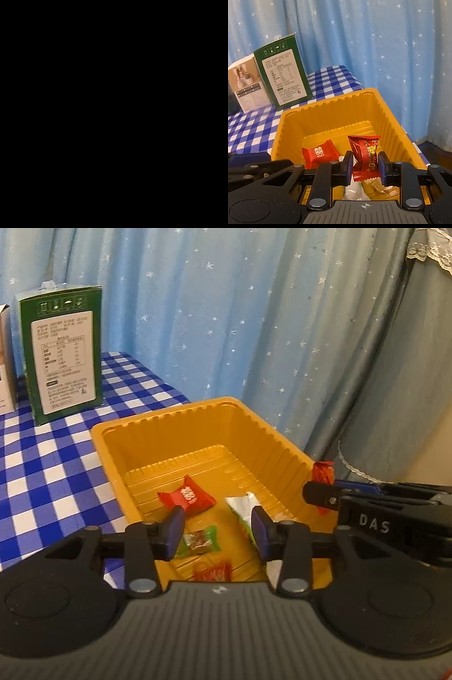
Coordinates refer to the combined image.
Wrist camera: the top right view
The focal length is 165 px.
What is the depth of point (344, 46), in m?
0.711
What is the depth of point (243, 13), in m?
0.528
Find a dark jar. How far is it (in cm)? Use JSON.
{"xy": [228, 96], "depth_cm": 49.0}
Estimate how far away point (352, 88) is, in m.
0.489
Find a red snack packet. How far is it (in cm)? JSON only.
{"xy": [366, 150], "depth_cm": 13.7}
